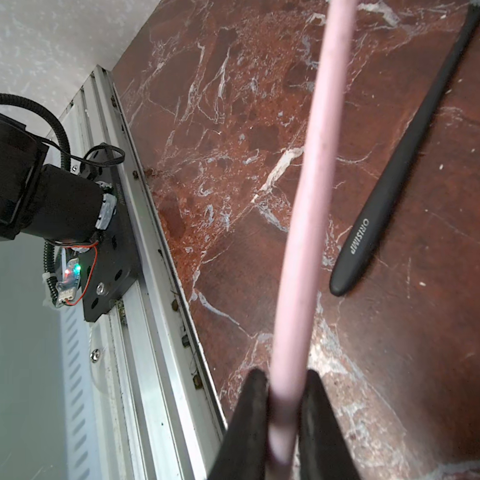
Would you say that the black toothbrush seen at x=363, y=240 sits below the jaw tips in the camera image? No.
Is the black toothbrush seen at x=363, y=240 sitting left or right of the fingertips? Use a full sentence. Relative to my fingers, the black toothbrush seen at x=363, y=240 is on my right.
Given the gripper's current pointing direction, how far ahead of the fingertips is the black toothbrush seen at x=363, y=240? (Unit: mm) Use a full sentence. Looking down the gripper's axis, the fingertips are behind the black toothbrush seen at x=363, y=240 by 78 millimeters.
